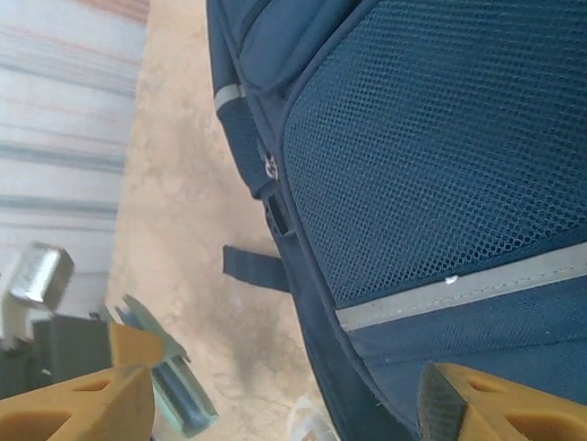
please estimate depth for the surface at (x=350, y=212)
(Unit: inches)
7.0 in
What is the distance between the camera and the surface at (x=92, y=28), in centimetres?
58.9 cm
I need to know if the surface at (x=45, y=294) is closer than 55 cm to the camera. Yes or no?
yes
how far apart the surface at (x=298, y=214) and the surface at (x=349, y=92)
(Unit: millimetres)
61 mm
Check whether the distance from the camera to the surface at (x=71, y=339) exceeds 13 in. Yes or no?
no
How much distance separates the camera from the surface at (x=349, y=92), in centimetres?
16.9 cm
